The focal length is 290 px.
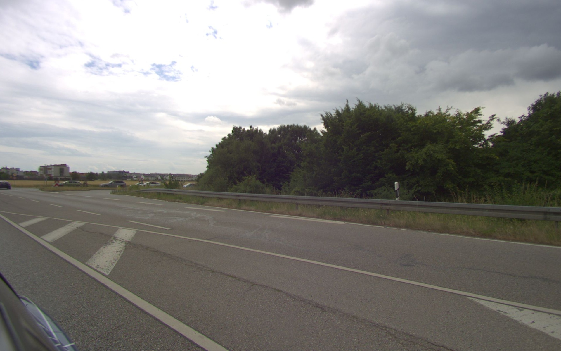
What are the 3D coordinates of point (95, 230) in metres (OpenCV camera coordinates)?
(-5.35, 1.62, 8.62)

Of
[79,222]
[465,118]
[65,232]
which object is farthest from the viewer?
[465,118]

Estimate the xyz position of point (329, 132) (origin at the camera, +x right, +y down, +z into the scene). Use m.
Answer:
(3.42, -2.66, 18.76)

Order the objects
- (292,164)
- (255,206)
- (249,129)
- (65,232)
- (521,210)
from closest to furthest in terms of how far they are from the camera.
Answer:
(521,210)
(65,232)
(255,206)
(292,164)
(249,129)

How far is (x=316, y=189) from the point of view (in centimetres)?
1789

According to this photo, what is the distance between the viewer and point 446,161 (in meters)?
14.7

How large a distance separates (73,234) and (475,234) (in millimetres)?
10480

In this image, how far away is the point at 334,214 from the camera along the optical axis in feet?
33.6

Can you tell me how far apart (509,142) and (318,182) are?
34.5 feet

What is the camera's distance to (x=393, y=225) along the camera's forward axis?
8661 mm

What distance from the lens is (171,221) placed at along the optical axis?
1034cm

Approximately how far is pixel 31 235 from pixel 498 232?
12.1m

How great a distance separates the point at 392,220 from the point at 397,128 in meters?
10.5

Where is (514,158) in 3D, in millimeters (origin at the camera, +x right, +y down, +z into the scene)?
(12145, -765, 14842)

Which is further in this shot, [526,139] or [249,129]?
[249,129]

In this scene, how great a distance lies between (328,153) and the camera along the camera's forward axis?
1755 cm

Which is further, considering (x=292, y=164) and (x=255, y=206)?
(x=292, y=164)

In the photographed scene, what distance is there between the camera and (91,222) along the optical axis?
10.3 meters

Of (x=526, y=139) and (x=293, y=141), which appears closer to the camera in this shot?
(x=526, y=139)

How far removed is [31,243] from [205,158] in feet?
104

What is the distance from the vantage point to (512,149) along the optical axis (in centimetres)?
1542

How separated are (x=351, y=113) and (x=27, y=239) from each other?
1908 cm

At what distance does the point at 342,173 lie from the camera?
644 inches
